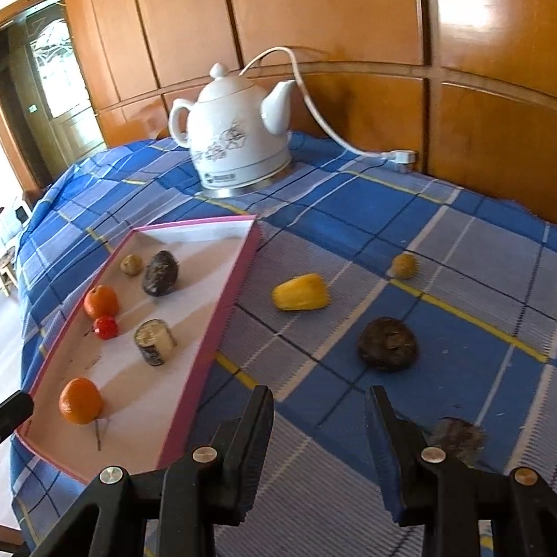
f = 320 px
[request] Would the yellow fruit at (300,292) go between two walls 0.6 in apart? True or false?
[reply] false
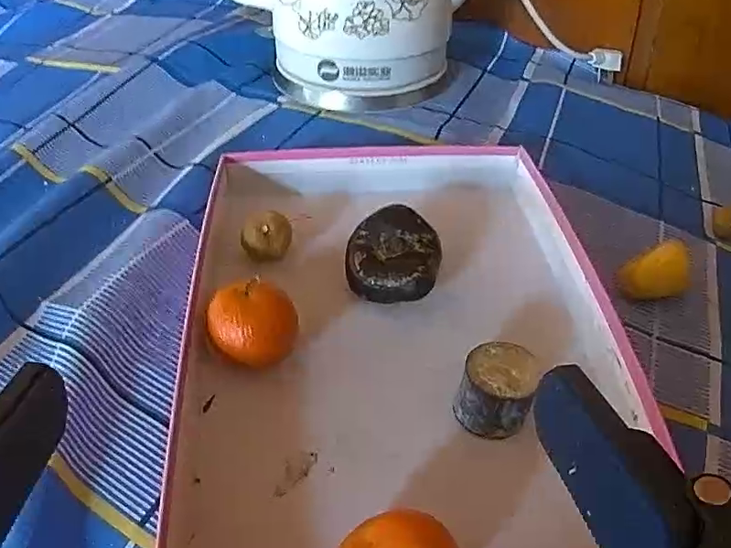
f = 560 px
[request] Would the dark wrinkled fruit at (392,251) go between two walls 2.4 in apart? True or false?
[reply] true
